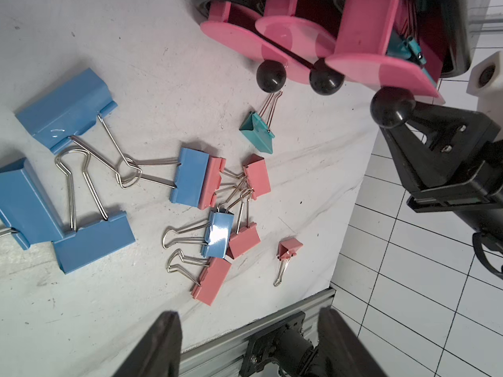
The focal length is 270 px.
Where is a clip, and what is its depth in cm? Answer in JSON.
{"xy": [94, 241], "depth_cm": 20.1}
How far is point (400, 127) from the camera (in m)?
0.200
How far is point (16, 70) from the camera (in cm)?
15.5
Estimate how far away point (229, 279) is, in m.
0.371
